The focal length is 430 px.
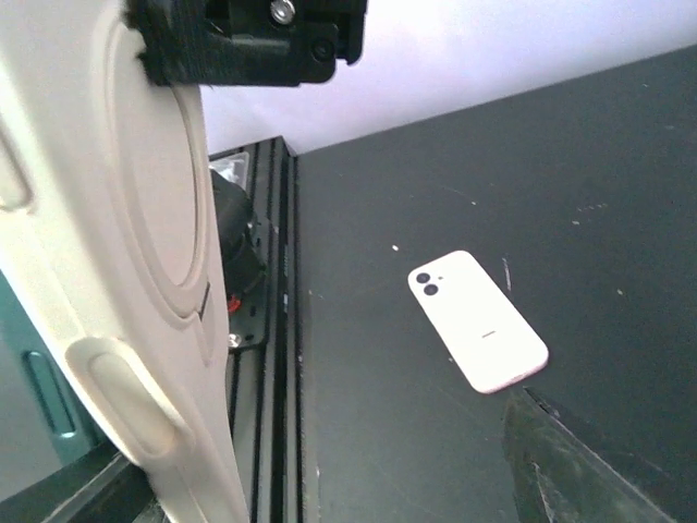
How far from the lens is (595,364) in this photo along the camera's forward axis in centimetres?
36.7

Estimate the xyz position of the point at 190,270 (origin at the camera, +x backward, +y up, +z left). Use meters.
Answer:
(-0.088, -0.002, 0.032)

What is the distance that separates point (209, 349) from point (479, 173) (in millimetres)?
522

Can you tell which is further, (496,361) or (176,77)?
(496,361)

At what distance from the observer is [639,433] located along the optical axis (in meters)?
0.326

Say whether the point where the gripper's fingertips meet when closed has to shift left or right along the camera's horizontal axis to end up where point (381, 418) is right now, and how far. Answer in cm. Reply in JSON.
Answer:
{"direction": "right", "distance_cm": 3.1}

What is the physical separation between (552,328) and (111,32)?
16.43 inches

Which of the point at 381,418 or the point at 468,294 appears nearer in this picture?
the point at 381,418

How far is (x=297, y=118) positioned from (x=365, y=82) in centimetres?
12.9

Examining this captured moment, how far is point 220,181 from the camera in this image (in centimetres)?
43.5

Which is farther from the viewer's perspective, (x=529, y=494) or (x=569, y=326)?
(x=569, y=326)

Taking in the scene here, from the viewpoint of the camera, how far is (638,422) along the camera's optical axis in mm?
331

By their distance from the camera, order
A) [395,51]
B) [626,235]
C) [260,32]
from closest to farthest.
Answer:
[260,32] < [626,235] < [395,51]

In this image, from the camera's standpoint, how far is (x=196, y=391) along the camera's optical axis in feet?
0.260

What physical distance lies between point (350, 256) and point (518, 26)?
1.469ft

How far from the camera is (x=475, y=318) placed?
0.414 m

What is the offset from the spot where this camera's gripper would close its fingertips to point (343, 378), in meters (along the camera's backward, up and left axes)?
(-0.326, -0.081, 0.003)

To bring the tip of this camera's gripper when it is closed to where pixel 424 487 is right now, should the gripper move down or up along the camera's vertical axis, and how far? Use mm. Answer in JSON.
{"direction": "down", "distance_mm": 148}

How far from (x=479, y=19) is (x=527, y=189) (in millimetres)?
293

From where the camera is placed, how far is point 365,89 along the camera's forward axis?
0.697 m

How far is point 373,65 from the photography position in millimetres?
668

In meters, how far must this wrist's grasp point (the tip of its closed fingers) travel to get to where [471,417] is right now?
0.308

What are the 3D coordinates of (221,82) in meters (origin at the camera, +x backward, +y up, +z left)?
(-0.110, 0.047, 0.032)

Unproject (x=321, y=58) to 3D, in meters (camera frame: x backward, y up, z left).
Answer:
(-0.145, 0.070, 0.008)

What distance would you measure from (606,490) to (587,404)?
0.345 metres

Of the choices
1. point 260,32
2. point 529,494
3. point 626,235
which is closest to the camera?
point 529,494

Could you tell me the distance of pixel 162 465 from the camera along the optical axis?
7.2cm
